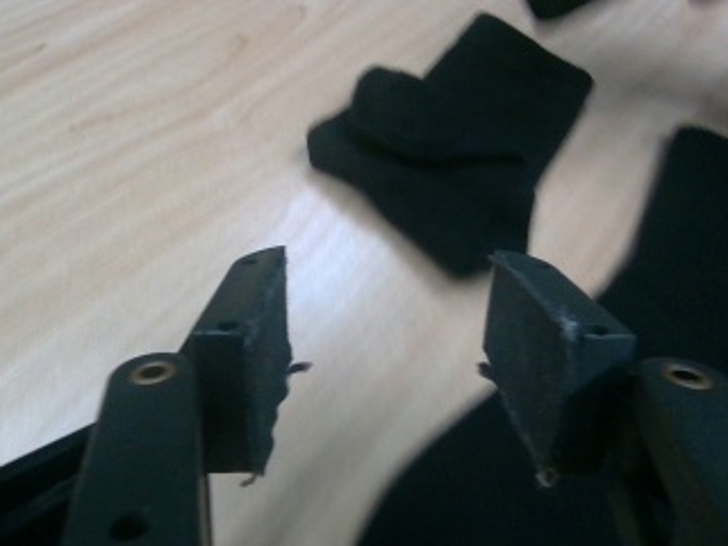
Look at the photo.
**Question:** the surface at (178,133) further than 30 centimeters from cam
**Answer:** No

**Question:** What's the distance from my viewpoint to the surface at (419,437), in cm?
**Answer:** 15.4

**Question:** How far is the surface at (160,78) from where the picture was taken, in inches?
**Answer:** 8.9

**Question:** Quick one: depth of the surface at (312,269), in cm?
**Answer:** 18.2

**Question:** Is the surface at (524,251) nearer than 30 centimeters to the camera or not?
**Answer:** Yes

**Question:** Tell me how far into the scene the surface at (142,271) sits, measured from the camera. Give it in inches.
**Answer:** 6.8

